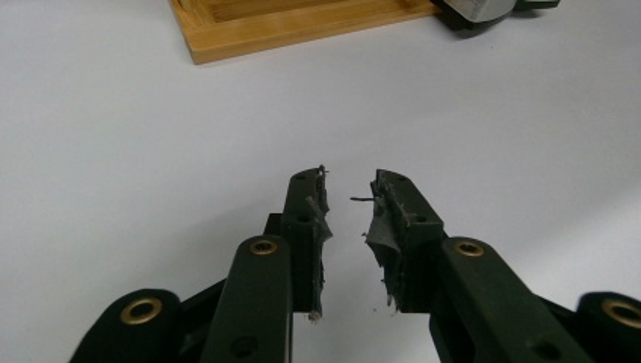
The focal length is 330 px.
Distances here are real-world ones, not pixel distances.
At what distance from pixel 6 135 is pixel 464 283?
0.205 m

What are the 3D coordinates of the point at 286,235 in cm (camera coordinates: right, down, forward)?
(-0.8, 1.2, 7.6)

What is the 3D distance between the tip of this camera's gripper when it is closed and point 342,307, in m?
0.057

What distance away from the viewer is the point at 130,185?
0.154m

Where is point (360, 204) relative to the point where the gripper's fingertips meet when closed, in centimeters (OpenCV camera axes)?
(1.1, 0.4, 5.5)

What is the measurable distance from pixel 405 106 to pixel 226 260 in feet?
0.455

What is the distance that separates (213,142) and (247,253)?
0.382ft

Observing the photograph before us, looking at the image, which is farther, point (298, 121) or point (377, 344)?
point (298, 121)

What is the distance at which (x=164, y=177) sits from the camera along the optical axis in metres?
0.158

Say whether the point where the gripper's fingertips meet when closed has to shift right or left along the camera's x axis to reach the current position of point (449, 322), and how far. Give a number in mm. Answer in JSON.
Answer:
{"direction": "right", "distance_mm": 18}

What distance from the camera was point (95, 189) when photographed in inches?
5.91

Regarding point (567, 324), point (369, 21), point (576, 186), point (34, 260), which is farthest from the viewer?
point (369, 21)

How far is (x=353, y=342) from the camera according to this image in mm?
138

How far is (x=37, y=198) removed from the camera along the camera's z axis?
0.474 ft

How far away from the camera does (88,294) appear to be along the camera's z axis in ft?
0.428

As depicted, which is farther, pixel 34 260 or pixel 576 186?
pixel 576 186

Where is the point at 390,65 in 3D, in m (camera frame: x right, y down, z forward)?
(0.047, -0.078, 0.219)

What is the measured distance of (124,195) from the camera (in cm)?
15.1

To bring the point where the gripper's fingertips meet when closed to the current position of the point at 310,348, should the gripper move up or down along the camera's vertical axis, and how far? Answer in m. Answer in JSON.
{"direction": "down", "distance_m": 0.061}

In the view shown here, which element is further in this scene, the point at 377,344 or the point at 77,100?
the point at 77,100

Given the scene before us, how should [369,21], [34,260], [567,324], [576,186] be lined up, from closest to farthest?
[567,324] < [34,260] < [576,186] < [369,21]

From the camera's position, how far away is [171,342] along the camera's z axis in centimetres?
5.6

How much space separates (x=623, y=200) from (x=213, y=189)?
0.237m

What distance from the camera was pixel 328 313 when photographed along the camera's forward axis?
0.142 m

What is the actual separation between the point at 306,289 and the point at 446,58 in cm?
21.2

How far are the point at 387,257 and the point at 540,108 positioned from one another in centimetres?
20.5

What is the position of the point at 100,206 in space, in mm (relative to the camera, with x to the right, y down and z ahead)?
(-99, 11, 147)
